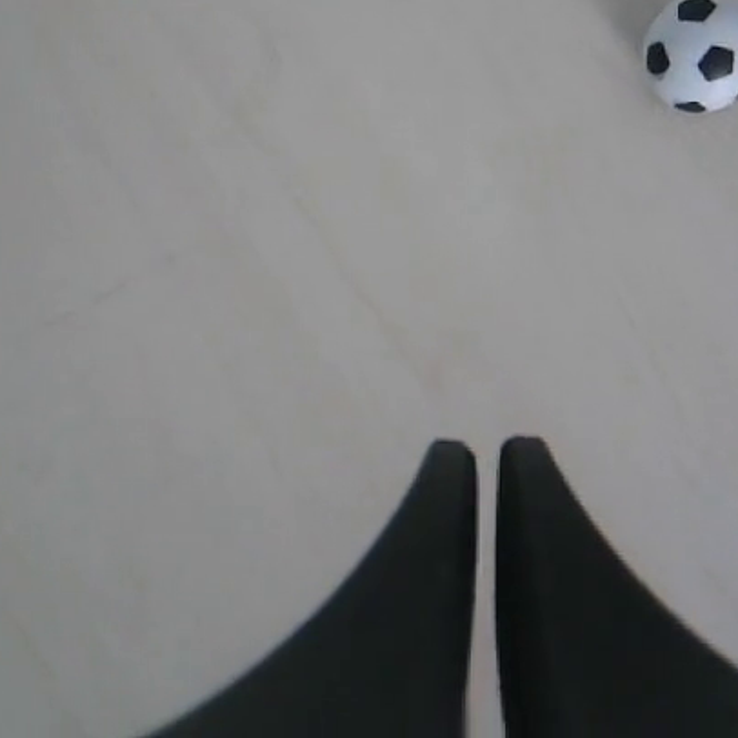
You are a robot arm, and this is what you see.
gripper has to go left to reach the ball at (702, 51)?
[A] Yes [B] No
[B] No
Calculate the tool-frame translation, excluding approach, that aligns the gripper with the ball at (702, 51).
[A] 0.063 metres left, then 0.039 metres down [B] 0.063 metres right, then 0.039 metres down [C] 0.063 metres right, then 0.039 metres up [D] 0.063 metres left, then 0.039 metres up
[C] 0.063 metres right, then 0.039 metres up
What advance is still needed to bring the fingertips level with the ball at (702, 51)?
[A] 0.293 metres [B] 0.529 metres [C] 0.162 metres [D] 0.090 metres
[C] 0.162 metres
